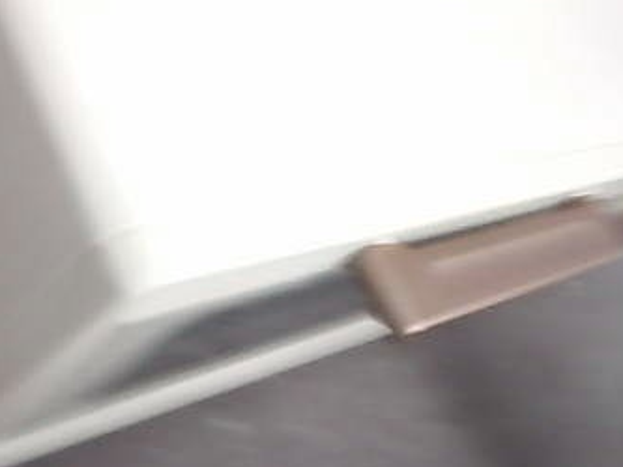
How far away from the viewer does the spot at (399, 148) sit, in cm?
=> I'd say 22.9 cm.
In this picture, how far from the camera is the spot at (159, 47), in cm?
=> Roughly 19.2 cm.
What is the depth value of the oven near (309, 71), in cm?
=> Looks like 22.0 cm.
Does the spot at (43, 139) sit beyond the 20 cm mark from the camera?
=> Nope
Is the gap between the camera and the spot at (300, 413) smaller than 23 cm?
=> Nope
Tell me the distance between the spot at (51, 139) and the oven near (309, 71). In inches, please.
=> I get 2.9 in.
